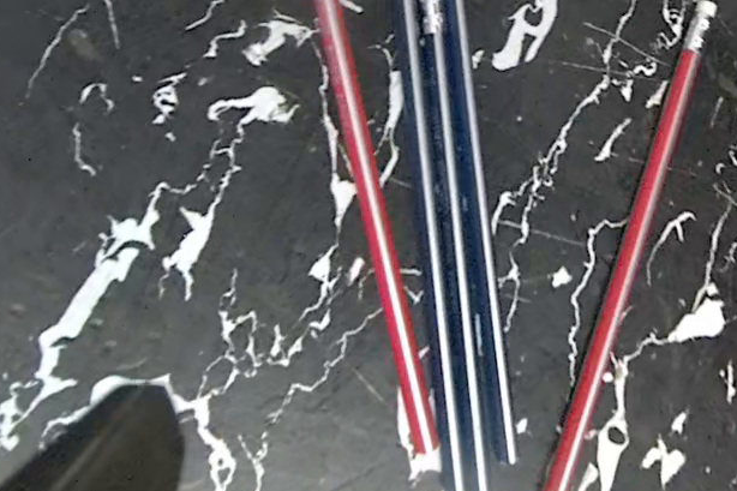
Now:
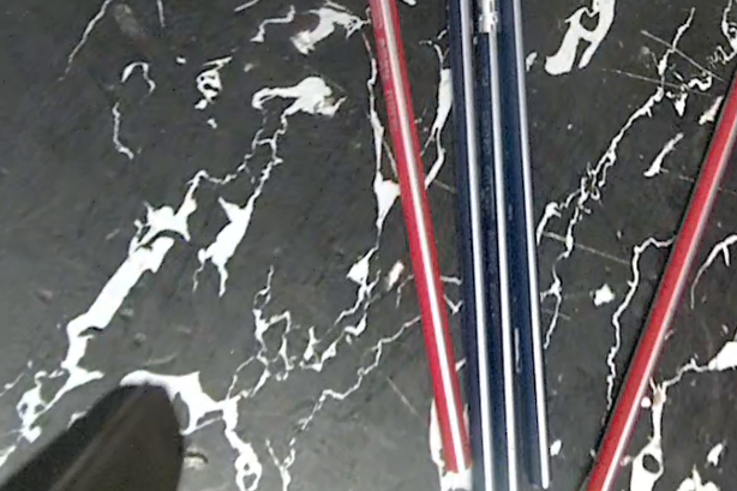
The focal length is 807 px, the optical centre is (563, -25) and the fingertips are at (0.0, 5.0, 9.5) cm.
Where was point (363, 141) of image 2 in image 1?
[318, 144]
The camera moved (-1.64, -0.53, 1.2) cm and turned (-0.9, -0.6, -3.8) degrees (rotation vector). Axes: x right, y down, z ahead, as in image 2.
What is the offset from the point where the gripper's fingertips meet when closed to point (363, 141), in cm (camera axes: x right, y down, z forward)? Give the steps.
Same point in image 1: (318, 144)
Lens distortion: small
Without the rotation = (318, 144) rotated by (0.9, 0.6, 3.8) degrees = (318, 114)
Parallax in x = 318 - 363 = -45 px
Pixels from centre = 318 - 563 = -245 px
Depth = (focal length * move right - pixels from centre * move ahead) / parallax = (807 * (-1.64) - (-245) * 1.2) / (-45) = (-1323.48 - (-294)) / (-45) = -1029.48 / (-45) = 22.9 cm
Right of the camera ≈ -5.6 cm
Down from the camera ≈ 4.4 cm
Offset = (right, down, depth) - fingertips = (-5.6, 4.4, 22.9) - (0.0, 5.0, 9.5) = (-5.6, -0.6, 13.4) cm
Between the fingers? no
